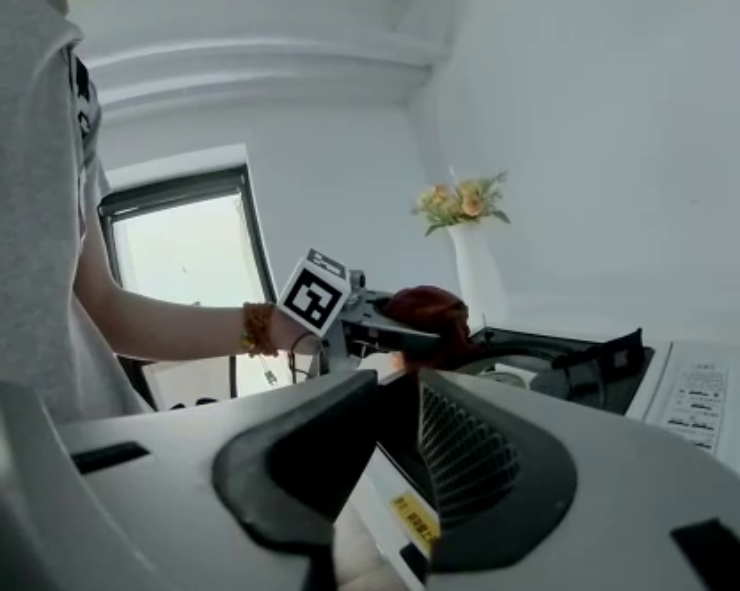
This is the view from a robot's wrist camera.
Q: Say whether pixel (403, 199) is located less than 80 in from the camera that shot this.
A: Yes
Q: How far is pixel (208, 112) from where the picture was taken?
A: Estimated at 103.4 cm.
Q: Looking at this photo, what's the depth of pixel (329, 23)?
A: Roughly 113.4 cm from the viewpoint.
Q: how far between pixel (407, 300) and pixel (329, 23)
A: approx 187.2 cm
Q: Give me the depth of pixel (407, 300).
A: Its depth is about 32.2 cm.
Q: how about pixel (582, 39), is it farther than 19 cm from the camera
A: Yes
